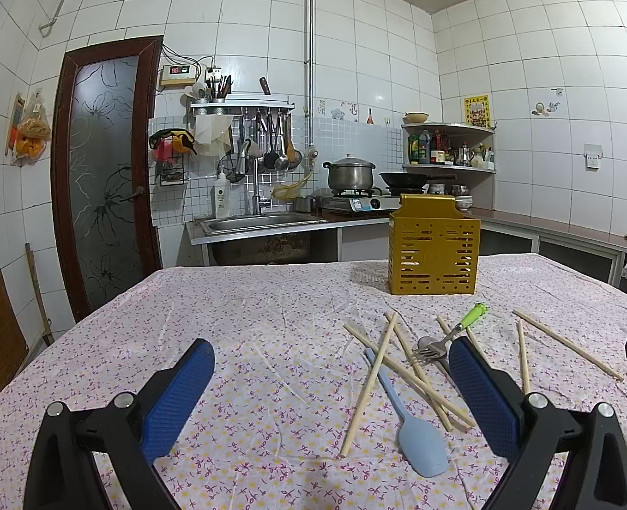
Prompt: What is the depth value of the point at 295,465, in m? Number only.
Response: 0.160

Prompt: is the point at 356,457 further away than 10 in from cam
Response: no

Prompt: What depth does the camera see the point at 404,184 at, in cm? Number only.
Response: 163.3

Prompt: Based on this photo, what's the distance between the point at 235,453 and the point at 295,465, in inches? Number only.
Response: 1.8

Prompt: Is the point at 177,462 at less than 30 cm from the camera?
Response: yes

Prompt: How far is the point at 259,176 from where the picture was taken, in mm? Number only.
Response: 1540

